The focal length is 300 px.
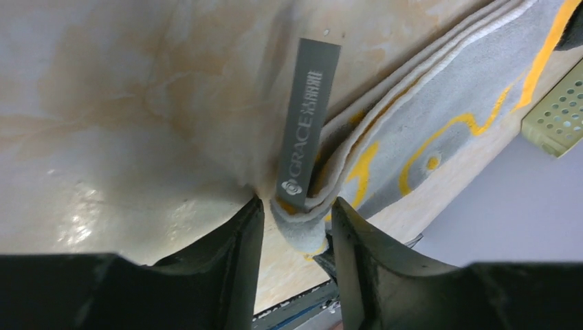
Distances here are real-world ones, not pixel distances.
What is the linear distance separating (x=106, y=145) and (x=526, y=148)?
0.85 metres

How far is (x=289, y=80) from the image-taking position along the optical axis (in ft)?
0.35

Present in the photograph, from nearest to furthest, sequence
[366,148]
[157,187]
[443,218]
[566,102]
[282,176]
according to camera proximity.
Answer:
[157,187], [282,176], [366,148], [566,102], [443,218]

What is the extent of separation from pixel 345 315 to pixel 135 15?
0.10m

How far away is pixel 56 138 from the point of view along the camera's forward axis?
0.07 metres

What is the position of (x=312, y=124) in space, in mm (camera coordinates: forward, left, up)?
(111, -6, 15)

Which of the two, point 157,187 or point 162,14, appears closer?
point 162,14

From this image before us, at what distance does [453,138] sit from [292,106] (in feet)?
0.59

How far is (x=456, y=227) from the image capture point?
776 mm

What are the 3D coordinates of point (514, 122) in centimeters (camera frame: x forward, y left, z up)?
(49.7, -36.9, 7.3)

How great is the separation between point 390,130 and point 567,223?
74.7 cm

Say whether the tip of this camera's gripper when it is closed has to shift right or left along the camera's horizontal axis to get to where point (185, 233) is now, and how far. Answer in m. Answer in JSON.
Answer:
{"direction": "left", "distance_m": 0.049}

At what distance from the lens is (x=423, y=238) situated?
0.83 metres

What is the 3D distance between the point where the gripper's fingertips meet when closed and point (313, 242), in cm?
3.6

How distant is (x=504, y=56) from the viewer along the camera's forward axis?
0.18 meters

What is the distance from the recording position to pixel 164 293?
0.04 m

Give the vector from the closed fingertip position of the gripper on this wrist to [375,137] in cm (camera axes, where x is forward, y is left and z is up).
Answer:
(0.6, -4.1, 3.3)

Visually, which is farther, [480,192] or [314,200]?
[480,192]

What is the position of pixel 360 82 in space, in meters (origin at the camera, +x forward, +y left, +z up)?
(0.137, -0.030, 0.038)

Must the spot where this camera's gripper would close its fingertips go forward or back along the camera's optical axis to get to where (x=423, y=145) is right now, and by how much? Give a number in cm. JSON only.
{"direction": "forward", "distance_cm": 5.8}

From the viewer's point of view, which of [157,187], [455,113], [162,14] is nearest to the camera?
[162,14]

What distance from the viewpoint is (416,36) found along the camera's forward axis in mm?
140

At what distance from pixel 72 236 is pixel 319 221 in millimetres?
103

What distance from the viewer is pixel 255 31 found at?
0.283ft

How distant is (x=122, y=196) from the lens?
0.317ft

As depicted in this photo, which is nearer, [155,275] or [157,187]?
[155,275]
